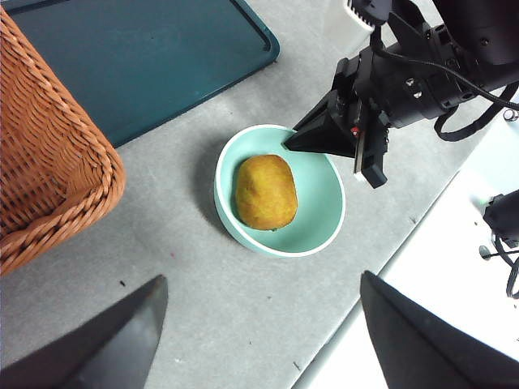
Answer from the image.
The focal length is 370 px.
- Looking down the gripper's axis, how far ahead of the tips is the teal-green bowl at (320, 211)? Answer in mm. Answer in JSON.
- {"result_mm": 213}
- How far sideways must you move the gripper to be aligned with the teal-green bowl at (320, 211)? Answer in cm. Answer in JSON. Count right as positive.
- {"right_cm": 5.1}
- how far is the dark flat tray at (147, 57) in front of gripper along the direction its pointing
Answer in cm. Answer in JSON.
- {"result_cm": 28.4}
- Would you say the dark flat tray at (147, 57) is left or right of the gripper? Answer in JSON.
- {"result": "left"}
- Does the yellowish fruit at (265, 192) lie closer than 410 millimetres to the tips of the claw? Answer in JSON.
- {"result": true}
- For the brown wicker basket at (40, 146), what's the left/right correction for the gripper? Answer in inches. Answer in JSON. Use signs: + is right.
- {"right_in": -6.7}
